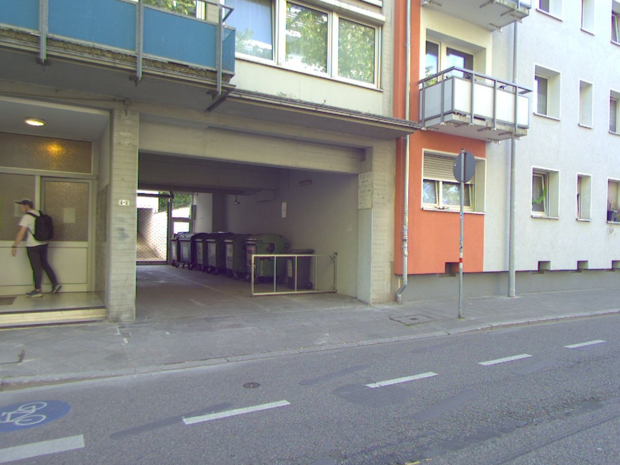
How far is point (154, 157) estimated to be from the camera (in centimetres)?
1280

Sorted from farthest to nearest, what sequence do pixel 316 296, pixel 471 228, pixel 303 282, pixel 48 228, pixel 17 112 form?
pixel 303 282 → pixel 471 228 → pixel 316 296 → pixel 48 228 → pixel 17 112

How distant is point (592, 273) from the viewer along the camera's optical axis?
566 inches

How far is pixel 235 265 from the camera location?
14.6 metres

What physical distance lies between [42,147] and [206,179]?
16.0 feet

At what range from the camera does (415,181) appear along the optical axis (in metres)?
10.4

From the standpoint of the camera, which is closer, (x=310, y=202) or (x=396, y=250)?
(x=396, y=250)

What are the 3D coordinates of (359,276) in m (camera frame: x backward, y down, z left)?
(-10.34, 0.97, -1.12)

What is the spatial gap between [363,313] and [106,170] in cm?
514

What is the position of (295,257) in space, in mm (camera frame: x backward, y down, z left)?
(-12266, 652, 395)

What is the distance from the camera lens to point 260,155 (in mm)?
9344

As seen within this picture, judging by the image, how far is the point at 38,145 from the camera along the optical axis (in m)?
9.19

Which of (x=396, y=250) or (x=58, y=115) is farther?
(x=396, y=250)

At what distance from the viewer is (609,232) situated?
1449 cm

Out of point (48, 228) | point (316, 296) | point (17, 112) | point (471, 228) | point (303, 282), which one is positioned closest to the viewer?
point (17, 112)

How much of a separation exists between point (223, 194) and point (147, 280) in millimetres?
6966

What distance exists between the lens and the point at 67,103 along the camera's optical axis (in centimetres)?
744

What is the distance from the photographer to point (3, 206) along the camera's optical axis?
8.89 metres

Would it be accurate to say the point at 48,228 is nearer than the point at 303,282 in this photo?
Yes

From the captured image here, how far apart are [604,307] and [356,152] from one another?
21.8 ft

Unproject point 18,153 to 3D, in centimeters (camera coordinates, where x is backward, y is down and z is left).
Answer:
(-900, -146, 565)

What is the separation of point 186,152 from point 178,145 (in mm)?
229

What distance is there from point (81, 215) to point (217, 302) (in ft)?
11.1
